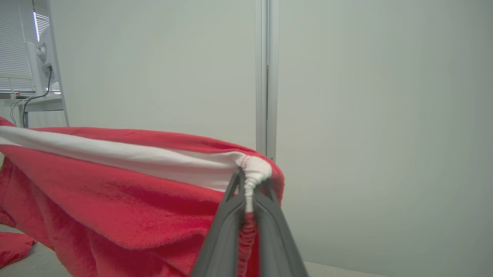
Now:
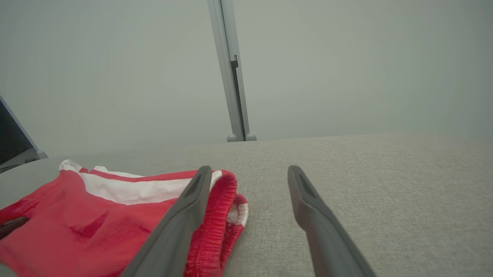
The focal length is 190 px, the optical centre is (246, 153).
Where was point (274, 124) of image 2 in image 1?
[300, 222]
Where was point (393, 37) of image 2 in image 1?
[430, 166]
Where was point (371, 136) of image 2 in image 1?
out of view
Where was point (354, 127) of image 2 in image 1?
[387, 245]
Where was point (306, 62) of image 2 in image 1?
[338, 173]
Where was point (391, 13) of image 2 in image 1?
[428, 145]
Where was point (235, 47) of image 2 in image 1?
[273, 149]
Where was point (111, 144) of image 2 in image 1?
hidden
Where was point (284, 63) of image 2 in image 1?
[317, 170]
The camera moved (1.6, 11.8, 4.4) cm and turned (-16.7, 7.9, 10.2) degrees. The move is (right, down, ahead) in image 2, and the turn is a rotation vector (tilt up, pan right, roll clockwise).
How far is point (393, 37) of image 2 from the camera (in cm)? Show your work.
Match in image 1: (430, 166)
Lens distortion: too large to triangulate
Depth by eye ≈ 50.4 cm
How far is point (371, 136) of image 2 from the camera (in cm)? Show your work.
Match in image 1: out of view, so can't triangulate
Depth by eye ≈ 33.7 cm
